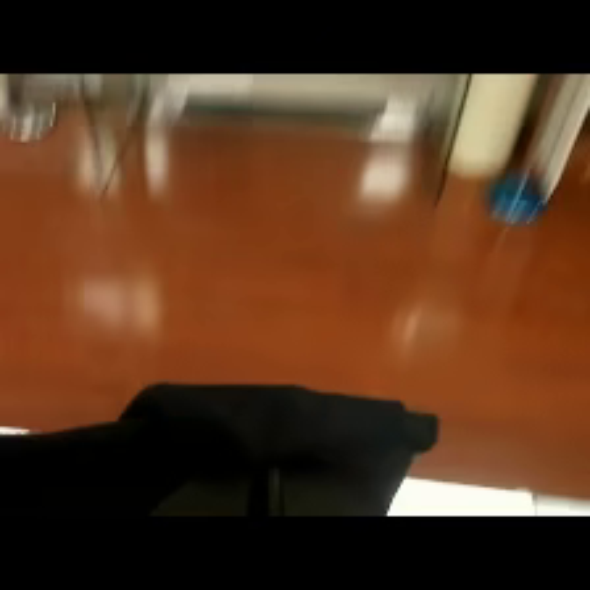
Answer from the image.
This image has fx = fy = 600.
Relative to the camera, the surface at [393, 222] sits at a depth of 0.982 m.
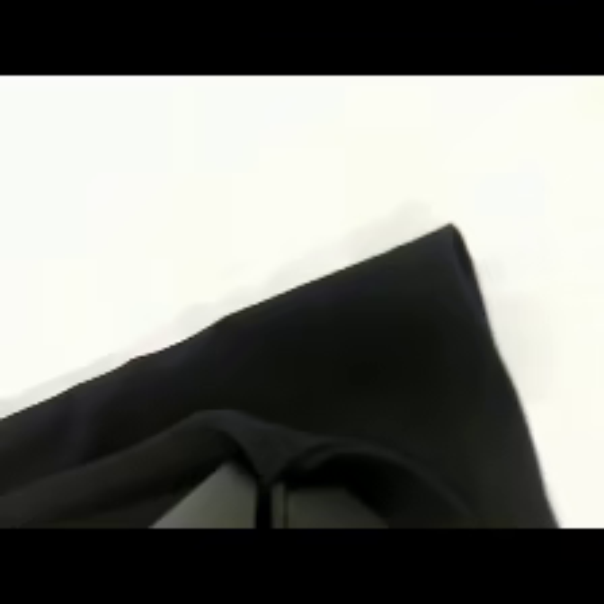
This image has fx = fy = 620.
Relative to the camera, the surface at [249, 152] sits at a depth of 0.236 m.
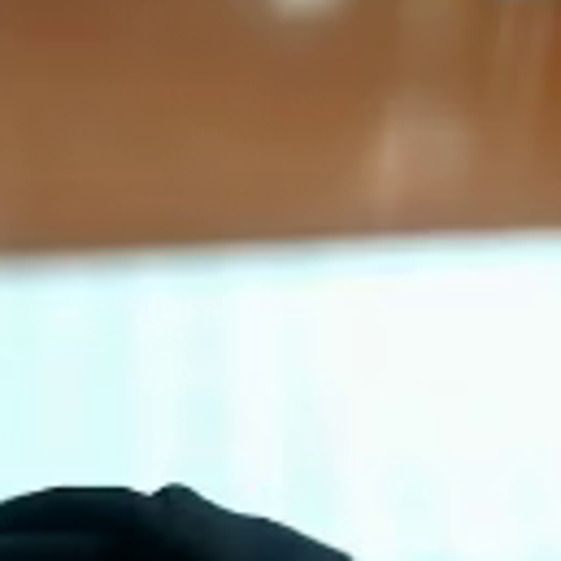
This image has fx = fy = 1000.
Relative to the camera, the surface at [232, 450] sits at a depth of 0.753 m.
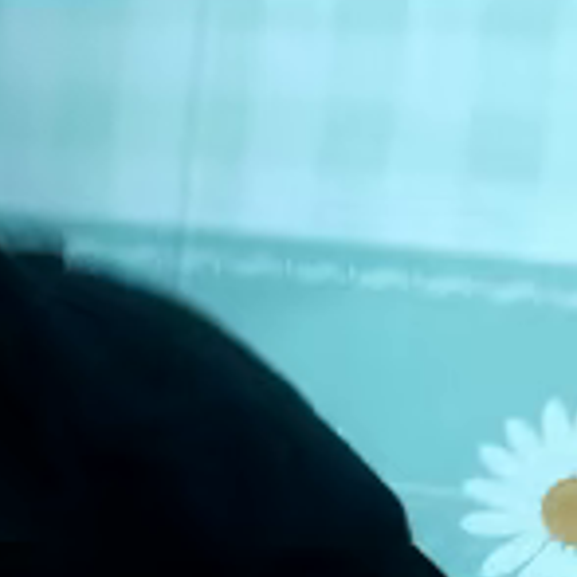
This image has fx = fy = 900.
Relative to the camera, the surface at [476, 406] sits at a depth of 0.502 m.
